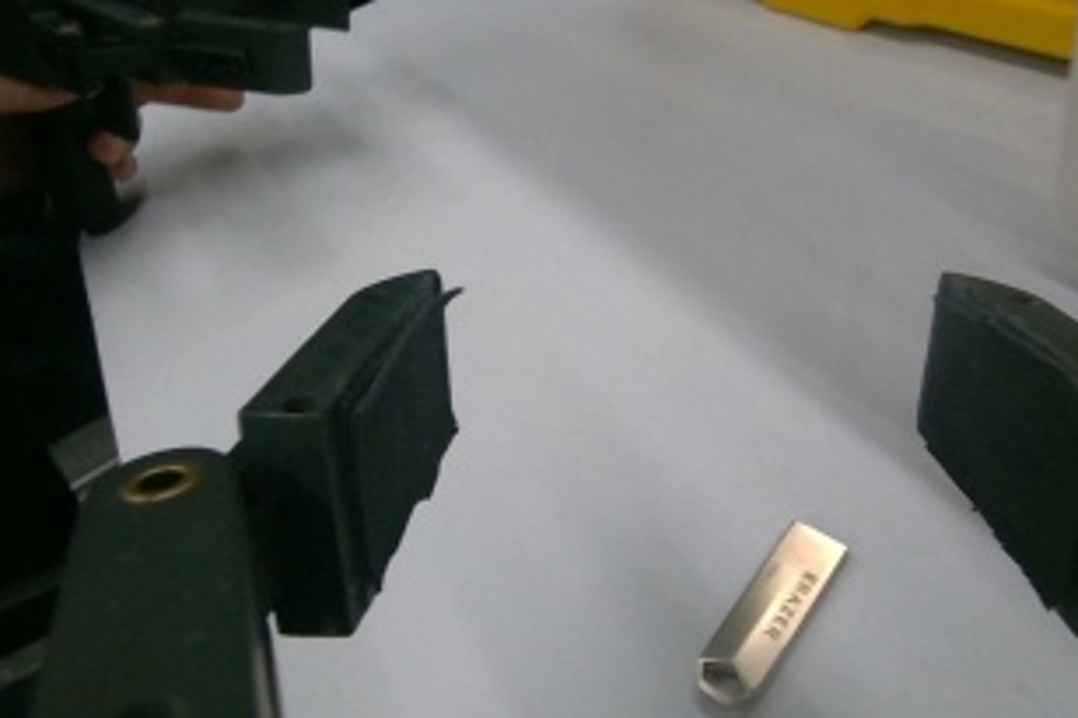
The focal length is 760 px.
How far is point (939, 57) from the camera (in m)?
0.276
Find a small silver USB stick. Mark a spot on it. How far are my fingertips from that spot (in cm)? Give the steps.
Where the fingertips would meet: pixel (685, 348), depth ≈ 11.2 cm
Small silver USB stick: pixel (775, 611), depth ≈ 14.6 cm
Ahead = object depth - fingertip depth = 14.6 - 11.2 = 3.4 cm
Right of the fingertips ≈ 2.0 cm
Down from the fingertips ≈ 5.2 cm
Distance = √(ahead² + right² + down²) = √(3.4² + 2.0² + 5.2²) = 6.5 cm
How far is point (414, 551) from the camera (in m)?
0.174
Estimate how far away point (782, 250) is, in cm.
22.1
